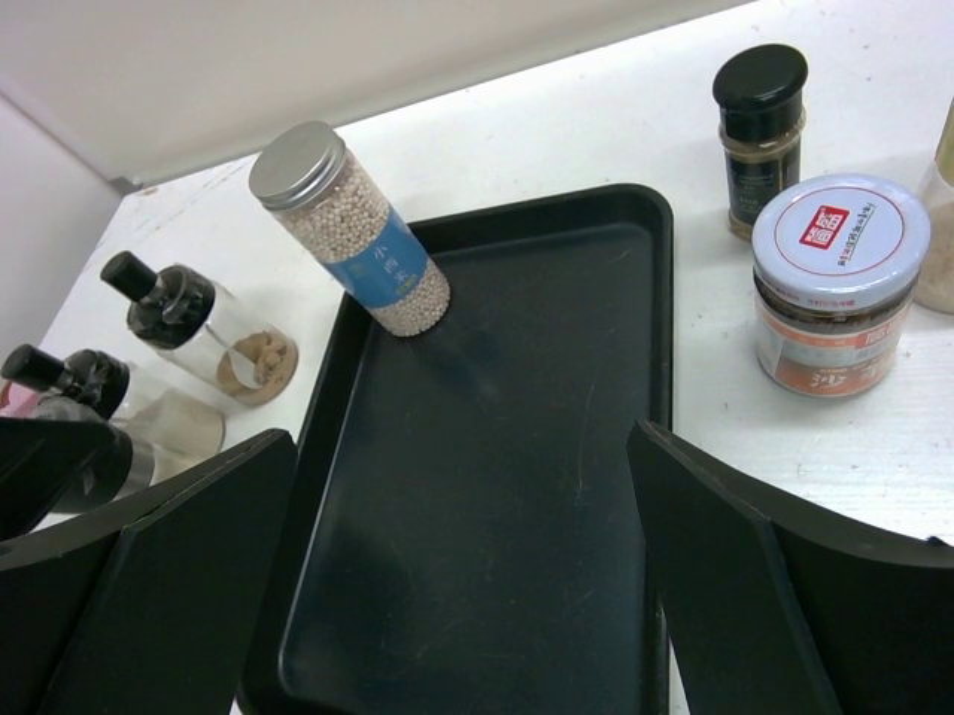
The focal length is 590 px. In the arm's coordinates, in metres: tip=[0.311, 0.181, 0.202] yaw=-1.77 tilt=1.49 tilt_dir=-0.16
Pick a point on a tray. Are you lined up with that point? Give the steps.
Tray: pixel (462, 574)
Going straight down, the gripper lands at: (627, 593)
Gap right in the image ≈ -0.088 m
Gap up in the image ≈ 0.020 m
Image right, in the arm's axes = (cos(yaw), sin(yaw)) = (cos(-1.77), sin(-1.77)) = (-0.198, -0.980)
Image up, in the arm's axes = (-sin(yaw), cos(yaw)) = (0.980, -0.198)
Move = gap right · image right + gap up · image up = -0.088 · (-0.198, -0.980) + 0.020 · (0.980, -0.198) = (0.037, 0.082) m
New position = tip + move = (0.311, 0.181) + (0.037, 0.082) = (0.348, 0.263) m
Distance to move = √(0.037² + 0.082²) = 0.090 m
Lined up (within 0.02 m)? 0.090 ≥ 0.02, so no
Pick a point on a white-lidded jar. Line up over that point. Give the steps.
White-lidded jar: pixel (839, 242)
Going straight down, the gripper lands at: (627, 593)
Gap right in the image ≈ 0.122 m
Gap up in the image ≈ 0.098 m
Image right, in the arm's axes = (cos(yaw), sin(yaw)) = (cos(-1.77), sin(-1.77)) = (-0.198, -0.980)
Image up, in the arm's axes = (-sin(yaw), cos(yaw)) = (0.980, -0.198)
Move = gap right · image right + gap up · image up = 0.122 · (-0.198, -0.980) + 0.098 · (0.980, -0.198) = (0.072, -0.139) m
New position = tip + move = (0.311, 0.181) + (0.072, -0.139) = (0.383, 0.042) m
Distance to move = √(0.072² + (-0.139)²) = 0.157 m
Lined up before moving (within 0.02 m)? 0.157 ≥ 0.02, so no
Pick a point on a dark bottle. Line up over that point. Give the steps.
Dark bottle: pixel (756, 88)
Going straight down, the gripper lands at: (627, 593)
Gap right in the image ≈ 0.117 m
Gap up in the image ≈ 0.191 m
Image right, in the arm's axes = (cos(yaw), sin(yaw)) = (cos(-1.77), sin(-1.77)) = (-0.198, -0.980)
Image up, in the arm's axes = (-sin(yaw), cos(yaw)) = (0.980, -0.198)
Move = gap right · image right + gap up · image up = 0.117 · (-0.198, -0.980) + 0.191 · (0.980, -0.198) = (0.164, -0.152) m
New position = tip + move = (0.311, 0.181) + (0.164, -0.152) = (0.475, 0.029) m
Distance to move = √(0.164² + (-0.152)²) = 0.224 m
Lined up before moving (within 0.02 m)? 0.224 ≥ 0.02, so no
